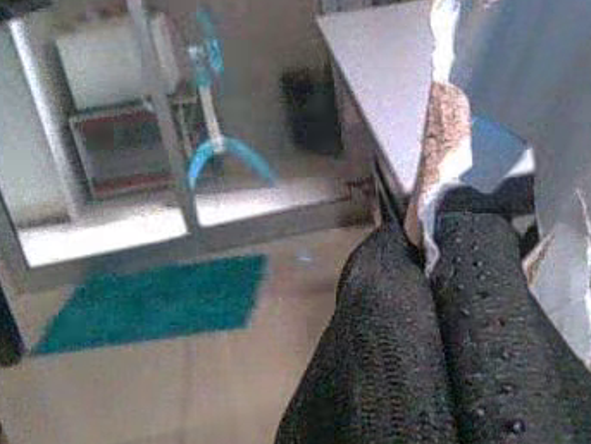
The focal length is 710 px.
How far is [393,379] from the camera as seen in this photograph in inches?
2.42

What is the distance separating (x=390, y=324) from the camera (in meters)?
0.067

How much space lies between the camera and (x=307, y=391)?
7.0 centimetres

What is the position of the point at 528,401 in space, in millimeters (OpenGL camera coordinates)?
(20, -15, -59)

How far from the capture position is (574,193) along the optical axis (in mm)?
110

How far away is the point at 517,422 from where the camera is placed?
5.7 cm

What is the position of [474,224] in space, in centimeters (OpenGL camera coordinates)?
(2.3, 0.0, -8.8)

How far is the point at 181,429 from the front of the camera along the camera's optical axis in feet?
4.092

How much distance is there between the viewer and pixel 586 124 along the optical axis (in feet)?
0.349

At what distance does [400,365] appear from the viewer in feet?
0.206

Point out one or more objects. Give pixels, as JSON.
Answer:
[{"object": "crumpled silver wrapper", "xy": [541, 93]}]
